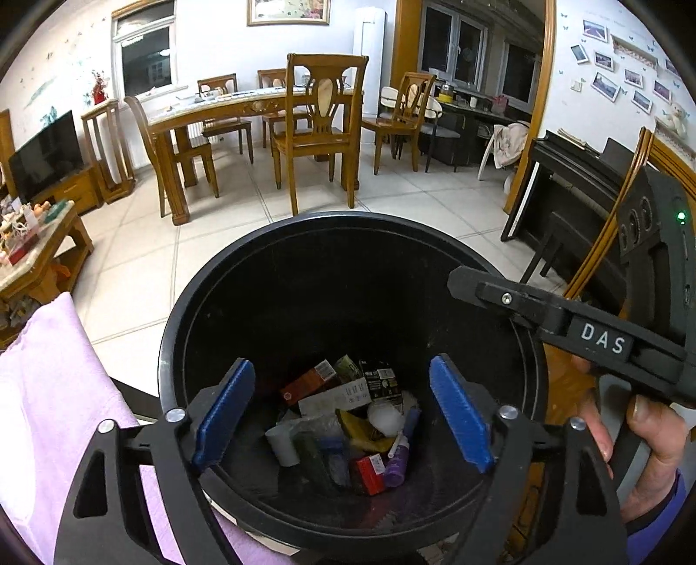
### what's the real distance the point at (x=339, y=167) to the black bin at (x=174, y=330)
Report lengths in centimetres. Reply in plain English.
My estimate is 232.2 centimetres.

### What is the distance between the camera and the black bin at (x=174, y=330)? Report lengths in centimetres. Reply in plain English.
The black bin at (x=174, y=330) sits about 15.4 centimetres away.

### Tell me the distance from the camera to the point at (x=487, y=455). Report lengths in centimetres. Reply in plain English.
5.8 centimetres or so.

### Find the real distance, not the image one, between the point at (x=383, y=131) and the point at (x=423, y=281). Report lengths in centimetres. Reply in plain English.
I'd say 232.2 centimetres.

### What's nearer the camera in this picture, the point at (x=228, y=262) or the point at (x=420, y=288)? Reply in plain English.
The point at (x=228, y=262) is closer.

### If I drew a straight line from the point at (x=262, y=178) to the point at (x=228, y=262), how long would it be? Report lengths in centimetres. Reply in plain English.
My estimate is 216.0 centimetres.

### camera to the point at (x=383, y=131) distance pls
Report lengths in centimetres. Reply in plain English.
Roughly 209.1 centimetres from the viewpoint.

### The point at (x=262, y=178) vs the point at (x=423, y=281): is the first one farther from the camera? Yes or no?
Yes.

